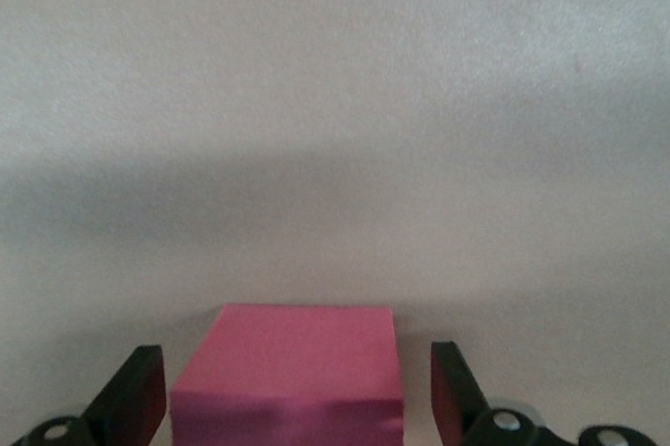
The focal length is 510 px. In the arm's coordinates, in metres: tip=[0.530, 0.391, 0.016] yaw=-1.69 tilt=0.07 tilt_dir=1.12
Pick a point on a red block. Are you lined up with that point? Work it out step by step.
Red block: pixel (288, 393)
Spot straight below the gripper: (299, 354)
Error right in the picture: about 0.001 m
Error up in the picture: about 0.006 m (measured parallel to the ground, though from here the point appears below the landing spot)
Picture right, in the arm's axes = (cos(yaw), sin(yaw)) = (cos(-1.69), sin(-1.69)) = (-0.119, -0.993)
Picture up, in the arm's axes = (-sin(yaw), cos(yaw)) = (0.993, -0.119)
Move = error right * picture right + error up * picture up = 0.001 * (-0.119, -0.993) + 0.006 * (0.993, -0.119) = (0.006, -0.002) m
New position = tip + move = (0.530, 0.391) + (0.006, -0.002) = (0.536, 0.389) m
Distance to move = sqrt(0.006^2 + (-0.002)^2) = 0.006 m
Lined up (within 0.02 m)? 0.006 < 0.02, so yes
